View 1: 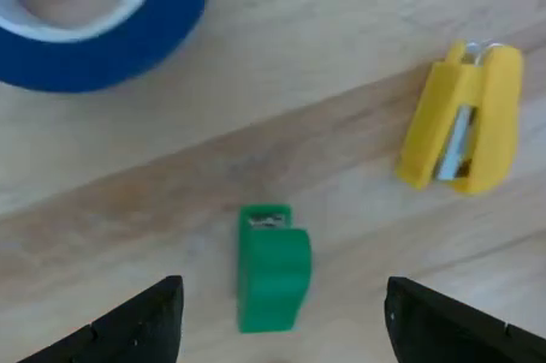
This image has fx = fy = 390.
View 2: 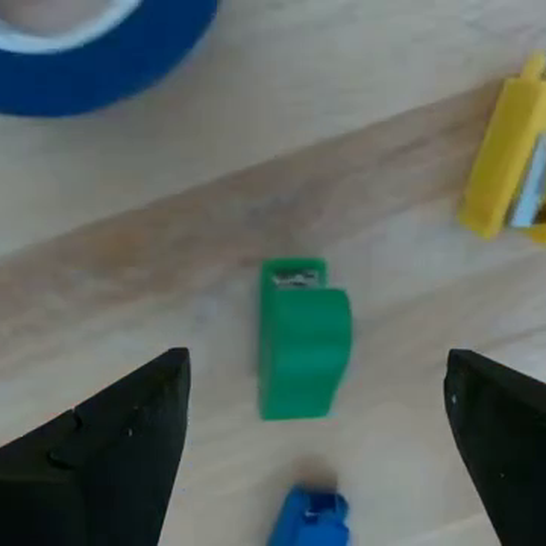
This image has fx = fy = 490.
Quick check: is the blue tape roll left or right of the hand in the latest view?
Left
